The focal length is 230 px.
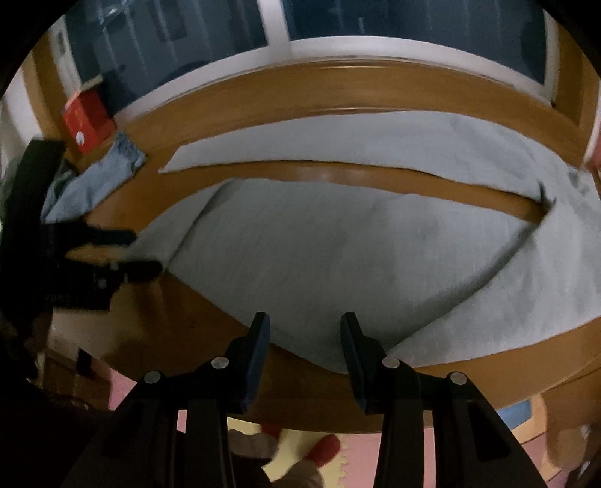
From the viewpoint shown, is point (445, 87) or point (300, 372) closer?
point (300, 372)

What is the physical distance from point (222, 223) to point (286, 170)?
0.09 m

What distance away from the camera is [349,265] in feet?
0.50

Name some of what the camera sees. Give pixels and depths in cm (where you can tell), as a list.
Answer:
- floor mat [301, 451]
- trousers [338, 240]: 16.3 cm
- red box [88, 124]

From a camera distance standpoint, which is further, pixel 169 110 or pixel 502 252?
pixel 169 110

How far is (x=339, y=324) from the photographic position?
13.1cm

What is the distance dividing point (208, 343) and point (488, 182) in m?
0.29

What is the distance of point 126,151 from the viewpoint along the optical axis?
0.36m

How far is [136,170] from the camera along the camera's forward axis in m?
0.35

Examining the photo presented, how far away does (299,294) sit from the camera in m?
0.15

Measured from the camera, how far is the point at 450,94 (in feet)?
0.85

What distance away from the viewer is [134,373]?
129mm

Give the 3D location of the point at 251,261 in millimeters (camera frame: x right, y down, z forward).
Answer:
(-38, 3, 166)

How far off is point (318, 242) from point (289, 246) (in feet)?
0.07

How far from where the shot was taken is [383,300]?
0.13 meters

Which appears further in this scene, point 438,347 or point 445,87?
point 445,87

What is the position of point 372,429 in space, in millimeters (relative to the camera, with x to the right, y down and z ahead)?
(37, 91, 93)

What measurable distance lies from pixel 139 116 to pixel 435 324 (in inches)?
22.87
